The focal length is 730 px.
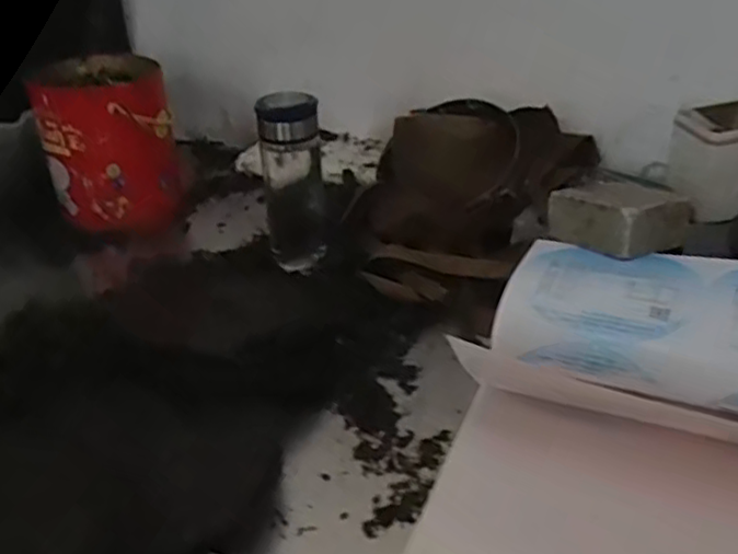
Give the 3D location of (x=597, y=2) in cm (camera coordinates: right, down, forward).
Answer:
(25.4, -30.5, 81.7)

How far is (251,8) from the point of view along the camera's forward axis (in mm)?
1001

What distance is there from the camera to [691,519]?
20.85 inches

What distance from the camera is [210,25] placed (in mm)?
1022

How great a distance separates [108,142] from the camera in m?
0.853

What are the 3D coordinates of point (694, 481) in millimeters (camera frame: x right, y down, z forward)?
(244, 153, 550)

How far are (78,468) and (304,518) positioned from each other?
0.164 meters

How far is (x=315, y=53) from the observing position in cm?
103.8

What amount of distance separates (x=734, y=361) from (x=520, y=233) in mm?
301

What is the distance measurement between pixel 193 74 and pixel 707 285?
0.776m

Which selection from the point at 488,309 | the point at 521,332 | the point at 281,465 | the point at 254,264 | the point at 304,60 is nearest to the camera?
the point at 281,465

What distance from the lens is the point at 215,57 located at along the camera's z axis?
105.3cm

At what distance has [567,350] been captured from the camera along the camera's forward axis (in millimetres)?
619

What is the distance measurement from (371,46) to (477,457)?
630mm

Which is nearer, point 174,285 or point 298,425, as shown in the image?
point 298,425

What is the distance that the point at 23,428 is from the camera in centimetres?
54.0

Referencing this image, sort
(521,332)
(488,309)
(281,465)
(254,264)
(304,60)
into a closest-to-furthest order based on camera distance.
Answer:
1. (281,465)
2. (521,332)
3. (488,309)
4. (254,264)
5. (304,60)

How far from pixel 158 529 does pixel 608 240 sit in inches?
18.55

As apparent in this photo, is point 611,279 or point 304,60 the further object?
point 304,60

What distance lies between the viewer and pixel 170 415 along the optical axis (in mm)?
575

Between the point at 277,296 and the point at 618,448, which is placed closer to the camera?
the point at 618,448

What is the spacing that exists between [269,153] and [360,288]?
168mm

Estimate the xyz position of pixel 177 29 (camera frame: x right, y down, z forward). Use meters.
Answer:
(-0.270, -0.351, 1.037)
